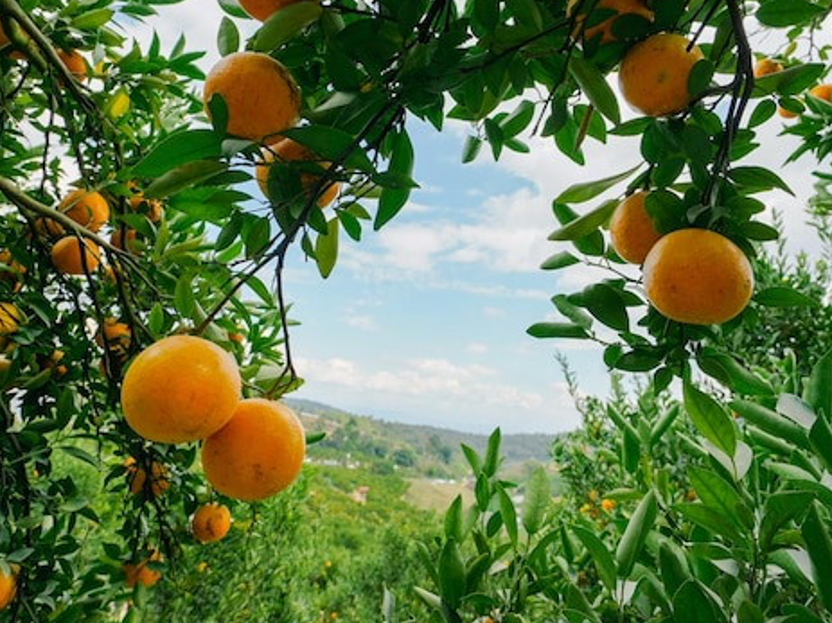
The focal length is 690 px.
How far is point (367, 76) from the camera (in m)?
0.450
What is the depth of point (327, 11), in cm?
44.6
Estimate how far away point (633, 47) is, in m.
0.473
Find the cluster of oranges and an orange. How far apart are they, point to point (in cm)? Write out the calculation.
Cluster of oranges: pixel (211, 419), depth ~ 45.7 cm
Orange: pixel (180, 390), depth ~ 43.8 cm
Difference in the image plane ~ 2.6 cm
Depth difference = 45.7 - 43.8 = 1.9 cm
Distance = sqrt(difference in the image plane**2 + depth difference**2) = sqrt(2.6**2 + 1.9**2) = 3.2 cm
